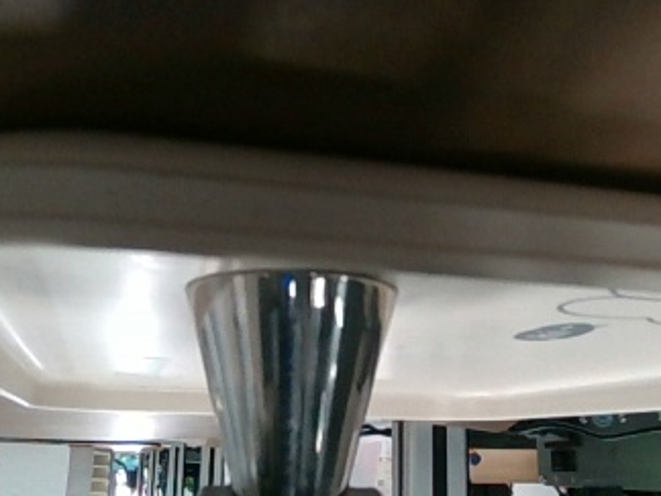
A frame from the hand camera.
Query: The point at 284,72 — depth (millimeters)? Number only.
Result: 76
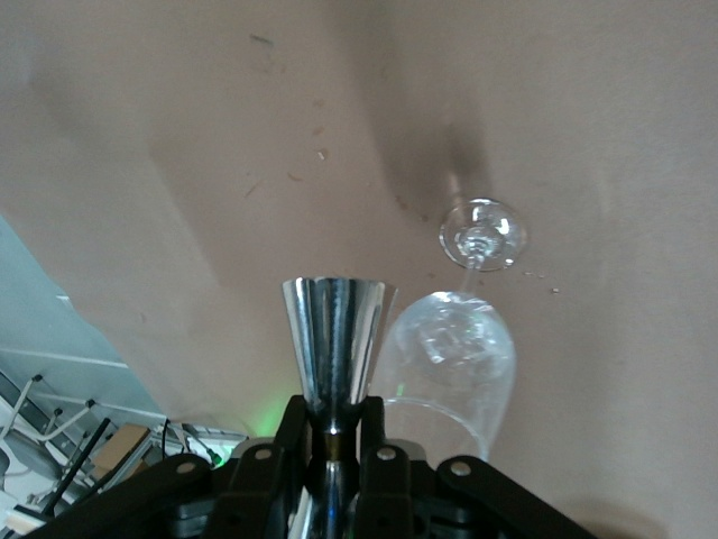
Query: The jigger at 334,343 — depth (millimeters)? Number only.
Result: 136
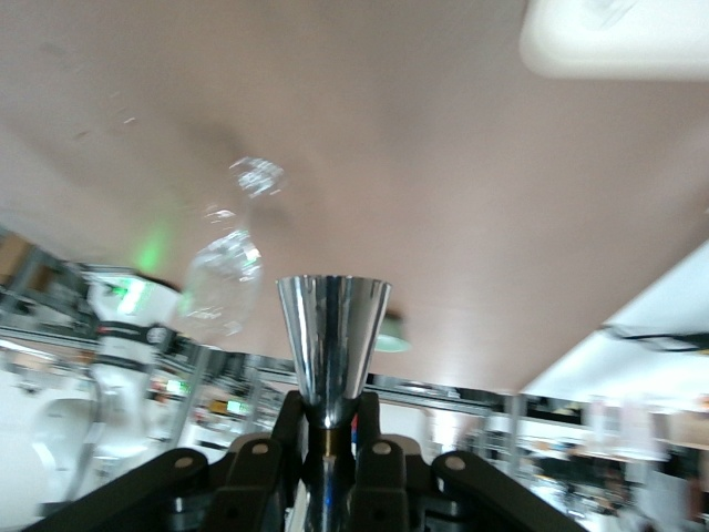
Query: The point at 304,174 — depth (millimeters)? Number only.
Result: 522
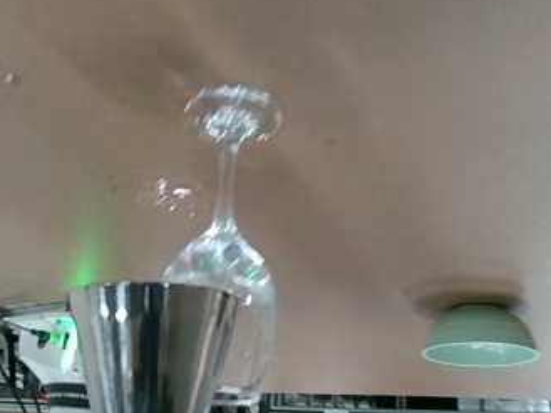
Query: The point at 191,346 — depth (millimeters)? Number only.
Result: 136
